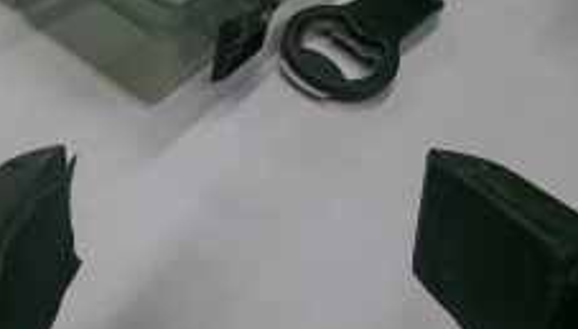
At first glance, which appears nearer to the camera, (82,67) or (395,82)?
(82,67)

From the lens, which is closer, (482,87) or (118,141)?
(118,141)

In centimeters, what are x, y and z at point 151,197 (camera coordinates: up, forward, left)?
(-1.0, 16.2, 4.1)

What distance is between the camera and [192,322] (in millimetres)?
143

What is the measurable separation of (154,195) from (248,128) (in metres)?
0.044

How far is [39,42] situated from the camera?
0.606ft

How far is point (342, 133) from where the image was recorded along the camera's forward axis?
8.06 inches

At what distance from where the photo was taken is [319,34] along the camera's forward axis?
23.4 centimetres

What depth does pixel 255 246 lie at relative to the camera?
164 millimetres

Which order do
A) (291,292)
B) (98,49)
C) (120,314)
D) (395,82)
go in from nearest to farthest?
(120,314)
(291,292)
(98,49)
(395,82)

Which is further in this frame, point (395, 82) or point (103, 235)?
point (395, 82)

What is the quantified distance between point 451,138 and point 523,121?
0.040 m

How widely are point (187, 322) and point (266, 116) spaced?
0.271 ft

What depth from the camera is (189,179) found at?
0.170 m

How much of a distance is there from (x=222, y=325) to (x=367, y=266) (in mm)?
51

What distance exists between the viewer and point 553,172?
229 mm

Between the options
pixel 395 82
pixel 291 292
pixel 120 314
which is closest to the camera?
pixel 120 314

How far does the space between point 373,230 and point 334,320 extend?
36mm

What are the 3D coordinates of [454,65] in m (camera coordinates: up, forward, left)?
(0.042, 0.253, -0.069)

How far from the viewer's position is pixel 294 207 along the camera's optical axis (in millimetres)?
177

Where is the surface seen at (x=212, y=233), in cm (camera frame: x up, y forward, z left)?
(-2.0, 16.2, 2.3)

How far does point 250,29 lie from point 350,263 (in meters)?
0.083

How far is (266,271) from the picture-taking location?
160mm
